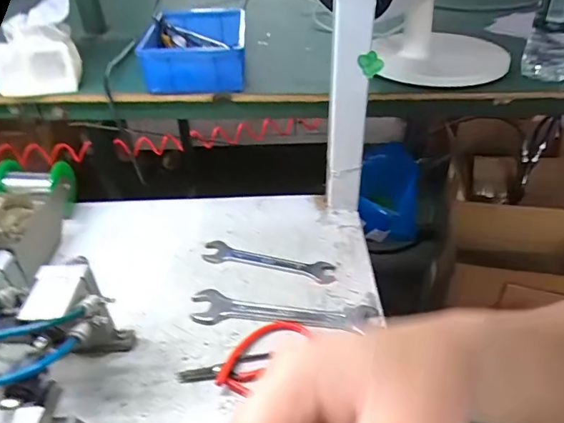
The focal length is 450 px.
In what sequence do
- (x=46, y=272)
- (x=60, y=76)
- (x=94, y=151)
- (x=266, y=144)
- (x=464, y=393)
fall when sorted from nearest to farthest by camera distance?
1. (x=464, y=393)
2. (x=46, y=272)
3. (x=60, y=76)
4. (x=94, y=151)
5. (x=266, y=144)

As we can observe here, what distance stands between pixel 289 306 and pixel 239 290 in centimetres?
6.4

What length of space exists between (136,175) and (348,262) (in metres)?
1.518

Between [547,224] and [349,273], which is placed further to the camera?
[547,224]

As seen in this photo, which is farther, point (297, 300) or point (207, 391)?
point (297, 300)

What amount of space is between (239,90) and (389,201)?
52.2 centimetres

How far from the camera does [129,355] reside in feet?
1.496

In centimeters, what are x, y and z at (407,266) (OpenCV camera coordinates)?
(41.9, 18.4, 150.8)

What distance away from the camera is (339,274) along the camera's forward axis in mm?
531

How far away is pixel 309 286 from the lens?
0.517 m

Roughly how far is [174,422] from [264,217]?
0.954 feet

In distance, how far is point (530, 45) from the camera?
71.4 centimetres

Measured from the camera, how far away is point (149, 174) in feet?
6.356

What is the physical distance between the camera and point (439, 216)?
1340 millimetres

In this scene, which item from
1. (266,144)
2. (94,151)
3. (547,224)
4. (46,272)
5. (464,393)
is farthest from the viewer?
(266,144)

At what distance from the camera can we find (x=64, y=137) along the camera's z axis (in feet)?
5.628

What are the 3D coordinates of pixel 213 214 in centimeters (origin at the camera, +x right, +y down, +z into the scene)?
(-9.5, 0.3, 62.6)

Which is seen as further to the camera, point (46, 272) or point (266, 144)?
point (266, 144)

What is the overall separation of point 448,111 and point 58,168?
56.7 centimetres

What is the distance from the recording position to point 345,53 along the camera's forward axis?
1.657 ft

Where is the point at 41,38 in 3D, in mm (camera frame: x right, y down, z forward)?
(-324, -234, 612)

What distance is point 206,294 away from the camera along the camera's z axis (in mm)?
506

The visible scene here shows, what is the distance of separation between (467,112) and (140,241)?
0.520m
